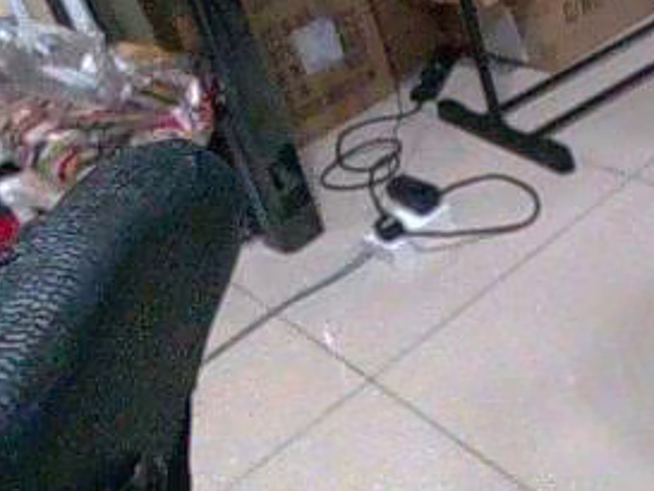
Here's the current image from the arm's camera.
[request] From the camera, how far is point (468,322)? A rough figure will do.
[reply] roughly 140 centimeters
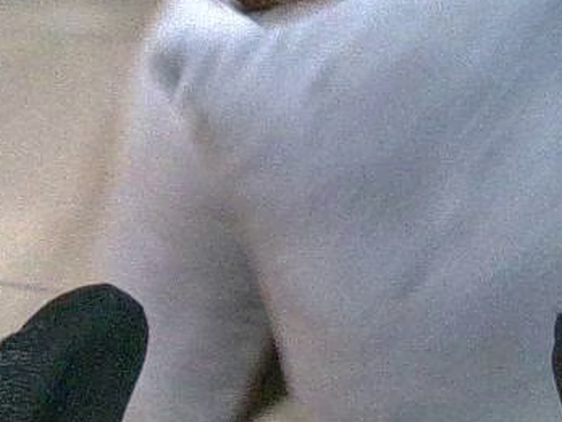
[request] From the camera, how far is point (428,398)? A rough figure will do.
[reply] roughly 39 centimeters
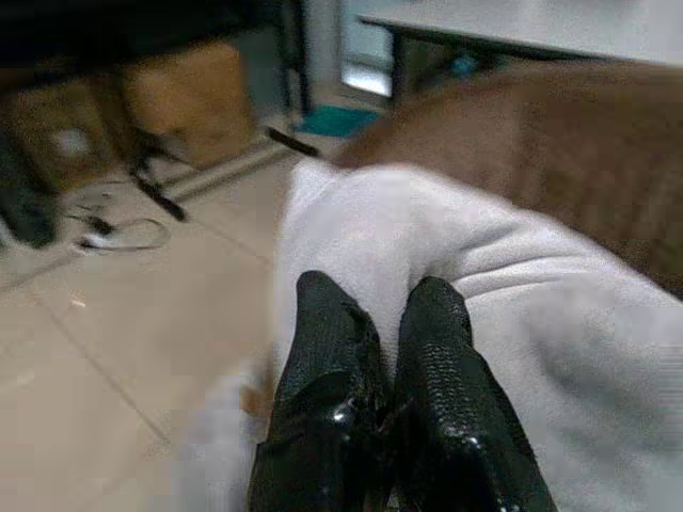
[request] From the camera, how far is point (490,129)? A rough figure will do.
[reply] roughly 64 centimeters
